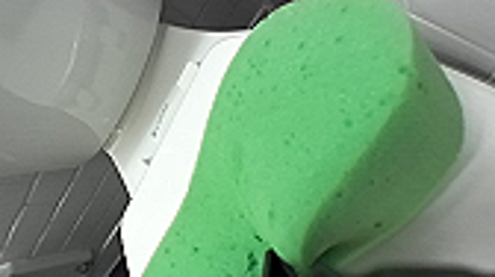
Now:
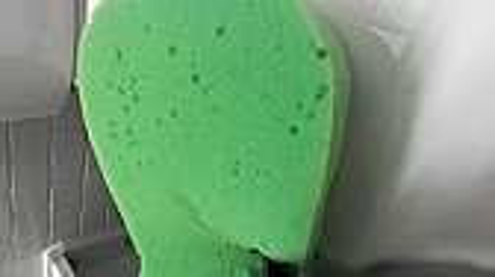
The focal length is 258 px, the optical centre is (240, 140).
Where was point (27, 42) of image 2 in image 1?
[77, 112]
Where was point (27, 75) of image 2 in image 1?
[63, 139]
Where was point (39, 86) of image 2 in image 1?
[69, 149]
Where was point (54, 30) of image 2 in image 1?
[108, 104]
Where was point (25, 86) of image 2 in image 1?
[55, 149]
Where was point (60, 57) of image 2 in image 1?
[103, 127]
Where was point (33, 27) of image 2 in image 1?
[89, 100]
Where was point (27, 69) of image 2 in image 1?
[66, 135]
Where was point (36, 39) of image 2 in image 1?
[87, 111]
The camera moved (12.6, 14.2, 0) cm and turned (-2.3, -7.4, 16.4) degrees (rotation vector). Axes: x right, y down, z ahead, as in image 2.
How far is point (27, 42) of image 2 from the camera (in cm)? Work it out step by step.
Same point in image 1: (77, 112)
Lens distortion: small
Without the rotation = (77, 112) rotated by (2.3, 7.4, -16.4) degrees = (117, 143)
Parallax in y = 143 - 42 = 101 px
Pixels from centre = 143 - 140 = 3 px
Depth = (focal length * move down - pixels from centre * move ahead) / parallax = (258 * 14.2 - 3 * 0) / 101 = (3663.6 - 0) / 101 = 3663.6 / 101 = 36.3 cm
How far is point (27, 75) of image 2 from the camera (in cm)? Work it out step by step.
Same point in image 1: (63, 139)
Lens distortion: small
Without the rotation = (63, 139) rotated by (2.3, 7.4, -16.4) degrees = (113, 171)
Parallax in y = 171 - 75 = 96 px
Pixels from centre = 171 - 140 = 31 px
Depth = (focal length * move down - pixels from centre * move ahead) / parallax = (258 * 14.2 - 31 * 0) / 96 = (3663.6 - 0) / 96 = 3663.6 / 96 = 38.2 cm
